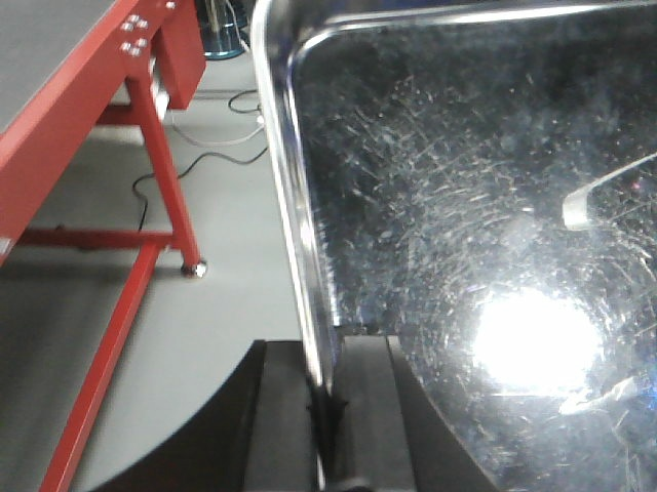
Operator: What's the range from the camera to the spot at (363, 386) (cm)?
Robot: 8.9 centimeters
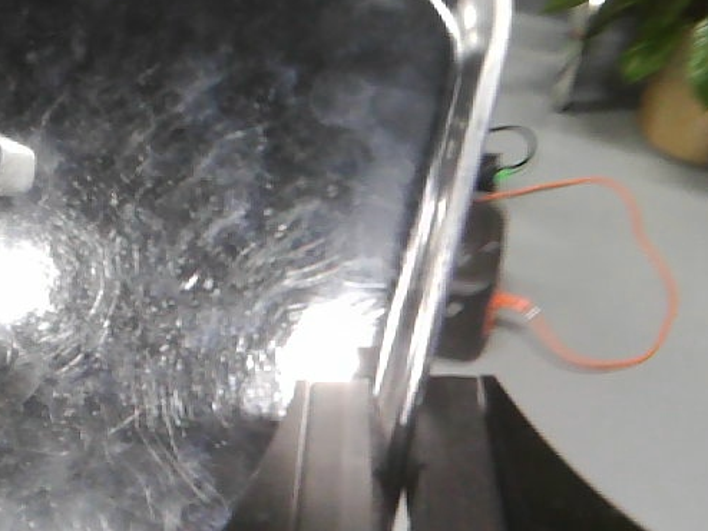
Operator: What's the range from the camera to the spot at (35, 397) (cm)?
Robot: 17.8 centimeters
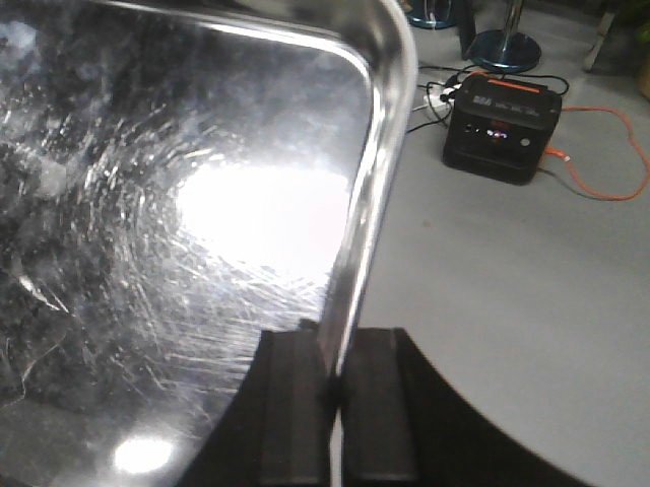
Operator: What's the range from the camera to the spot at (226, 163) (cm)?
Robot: 16.8 centimeters
